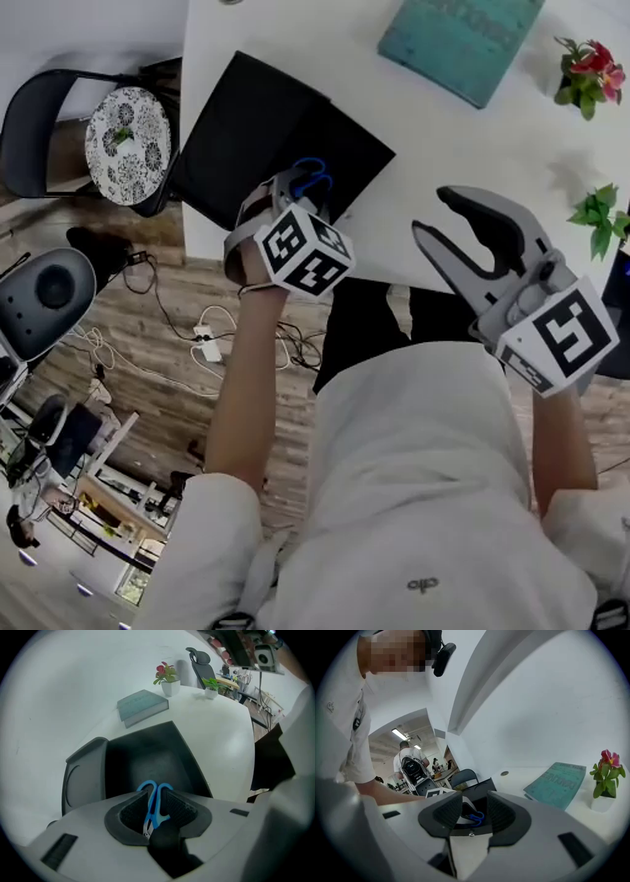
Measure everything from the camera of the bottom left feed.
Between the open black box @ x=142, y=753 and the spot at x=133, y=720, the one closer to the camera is the open black box @ x=142, y=753.
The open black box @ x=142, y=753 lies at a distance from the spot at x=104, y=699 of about 15in.
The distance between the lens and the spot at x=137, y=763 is 6in.
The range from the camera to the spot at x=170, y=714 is 9in.
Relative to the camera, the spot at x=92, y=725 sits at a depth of 12in.
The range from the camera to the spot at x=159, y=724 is 5in.
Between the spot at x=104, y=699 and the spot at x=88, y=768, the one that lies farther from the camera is the spot at x=104, y=699.
